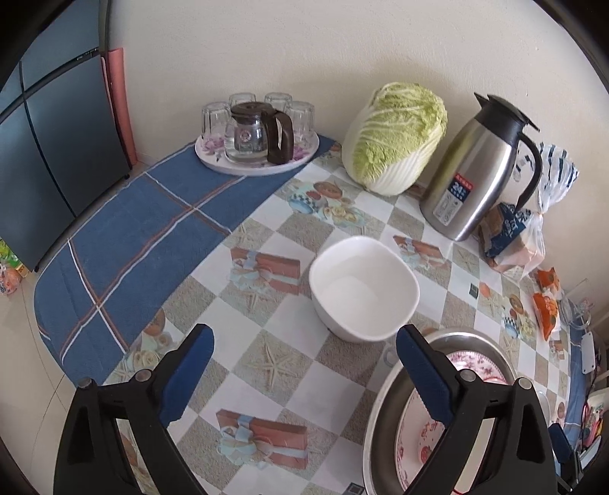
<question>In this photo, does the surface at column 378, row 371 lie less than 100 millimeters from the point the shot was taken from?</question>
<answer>no</answer>
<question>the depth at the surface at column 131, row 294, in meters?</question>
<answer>0.244 meters</answer>
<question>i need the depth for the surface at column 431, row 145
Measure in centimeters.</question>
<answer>29.0 centimeters</answer>
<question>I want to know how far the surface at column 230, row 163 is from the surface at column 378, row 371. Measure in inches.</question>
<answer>16.6 inches</answer>
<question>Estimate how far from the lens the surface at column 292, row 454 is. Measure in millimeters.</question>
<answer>173 millimeters</answer>
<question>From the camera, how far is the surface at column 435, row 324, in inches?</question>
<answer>10.7 inches</answer>
